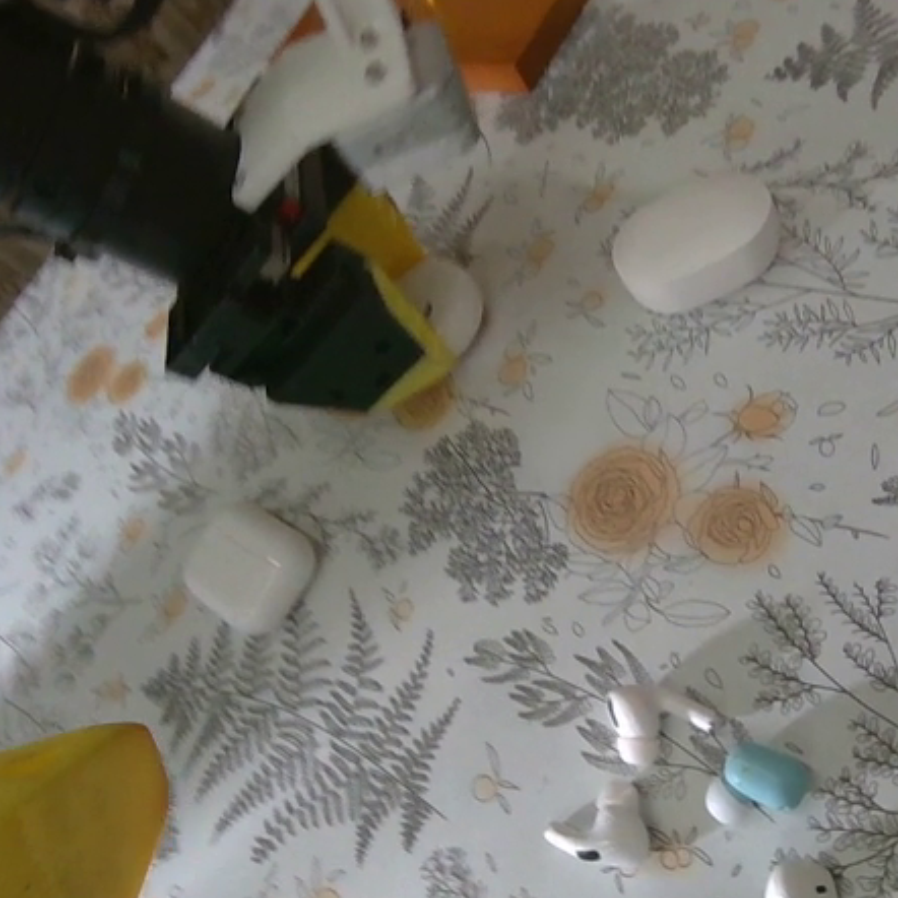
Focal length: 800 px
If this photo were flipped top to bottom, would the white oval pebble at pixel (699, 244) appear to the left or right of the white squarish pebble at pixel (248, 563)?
right
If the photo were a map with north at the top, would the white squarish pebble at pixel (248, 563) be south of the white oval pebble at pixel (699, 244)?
yes
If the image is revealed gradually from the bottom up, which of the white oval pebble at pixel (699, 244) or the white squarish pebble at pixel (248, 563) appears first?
the white squarish pebble
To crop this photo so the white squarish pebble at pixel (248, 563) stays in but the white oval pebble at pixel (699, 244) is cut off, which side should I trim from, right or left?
right
